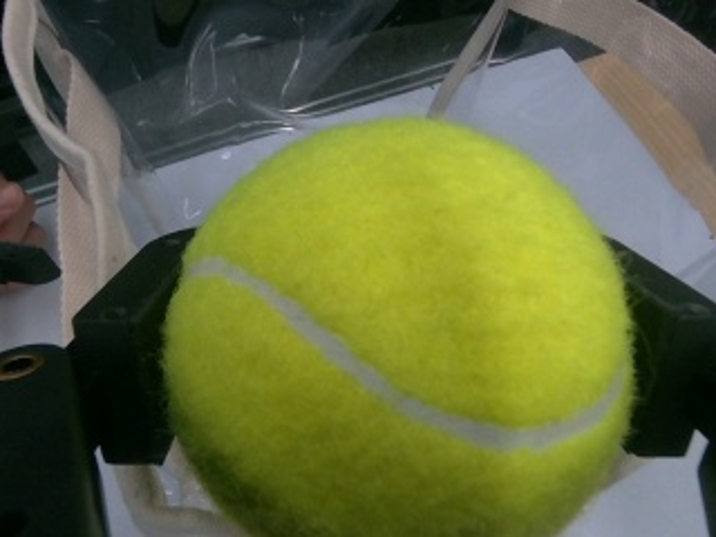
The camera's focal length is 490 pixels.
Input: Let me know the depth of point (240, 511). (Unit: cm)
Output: 6.6 cm
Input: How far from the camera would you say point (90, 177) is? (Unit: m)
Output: 0.119 m
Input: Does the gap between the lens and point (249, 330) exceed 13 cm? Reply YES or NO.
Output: NO
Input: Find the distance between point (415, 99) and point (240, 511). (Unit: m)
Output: 0.379 m
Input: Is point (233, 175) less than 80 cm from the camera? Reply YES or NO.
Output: YES
